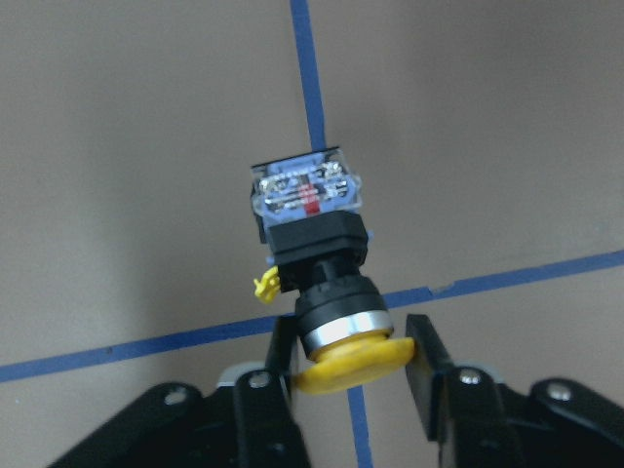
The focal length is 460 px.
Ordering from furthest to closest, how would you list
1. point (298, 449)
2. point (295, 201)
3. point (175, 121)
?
point (175, 121) > point (295, 201) > point (298, 449)

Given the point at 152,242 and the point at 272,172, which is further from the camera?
the point at 152,242

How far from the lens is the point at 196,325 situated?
0.895 feet

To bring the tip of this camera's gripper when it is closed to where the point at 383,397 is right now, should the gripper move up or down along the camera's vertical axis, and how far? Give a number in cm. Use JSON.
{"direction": "down", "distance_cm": 6.7}

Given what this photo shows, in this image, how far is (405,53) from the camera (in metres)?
0.265

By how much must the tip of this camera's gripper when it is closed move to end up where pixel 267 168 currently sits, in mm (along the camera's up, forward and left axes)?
(61, 0, 30)

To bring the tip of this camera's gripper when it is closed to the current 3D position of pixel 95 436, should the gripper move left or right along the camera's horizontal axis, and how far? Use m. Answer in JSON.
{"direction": "left", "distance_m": 0.057}

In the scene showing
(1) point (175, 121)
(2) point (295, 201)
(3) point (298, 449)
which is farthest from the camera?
(1) point (175, 121)

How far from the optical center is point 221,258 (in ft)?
0.883

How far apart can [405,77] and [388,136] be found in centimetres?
3.5

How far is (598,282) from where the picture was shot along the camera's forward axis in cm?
29.5

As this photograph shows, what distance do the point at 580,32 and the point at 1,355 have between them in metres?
0.392

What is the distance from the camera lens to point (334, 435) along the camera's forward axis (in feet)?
0.953

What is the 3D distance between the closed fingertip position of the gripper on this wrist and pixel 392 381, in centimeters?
14.7

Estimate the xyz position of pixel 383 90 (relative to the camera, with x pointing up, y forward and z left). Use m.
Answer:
(0.083, 0.266, -0.037)

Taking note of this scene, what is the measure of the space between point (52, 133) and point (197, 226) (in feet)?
0.307

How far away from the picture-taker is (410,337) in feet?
0.477

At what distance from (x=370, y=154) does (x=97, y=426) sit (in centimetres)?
23.2

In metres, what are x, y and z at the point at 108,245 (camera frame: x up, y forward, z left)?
(-0.008, 0.262, 0.121)

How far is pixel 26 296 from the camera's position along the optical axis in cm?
26.1

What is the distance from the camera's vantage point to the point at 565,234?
28.9 cm

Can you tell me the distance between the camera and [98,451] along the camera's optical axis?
0.087m

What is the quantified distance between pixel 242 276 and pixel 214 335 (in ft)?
0.131

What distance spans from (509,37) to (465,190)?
9.3 cm

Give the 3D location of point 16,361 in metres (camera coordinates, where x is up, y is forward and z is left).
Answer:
(-0.075, 0.265, 0.177)

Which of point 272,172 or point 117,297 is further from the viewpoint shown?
point 117,297
